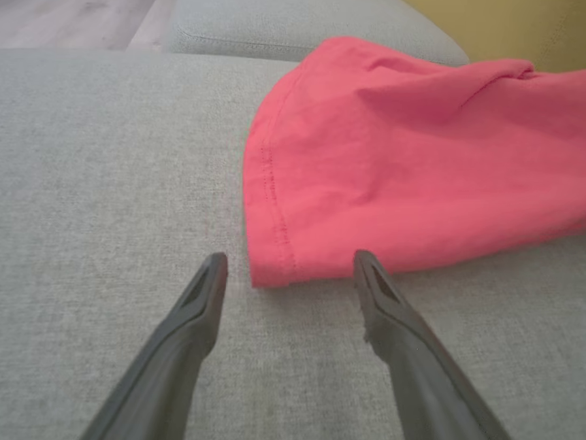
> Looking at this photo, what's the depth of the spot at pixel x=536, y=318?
0.146 meters
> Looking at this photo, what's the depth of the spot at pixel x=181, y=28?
0.494 meters
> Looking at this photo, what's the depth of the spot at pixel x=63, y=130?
0.196 meters
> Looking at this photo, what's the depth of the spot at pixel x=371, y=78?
0.259 meters
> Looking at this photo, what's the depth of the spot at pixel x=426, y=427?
0.060 meters
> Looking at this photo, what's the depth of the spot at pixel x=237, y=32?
0.484 meters
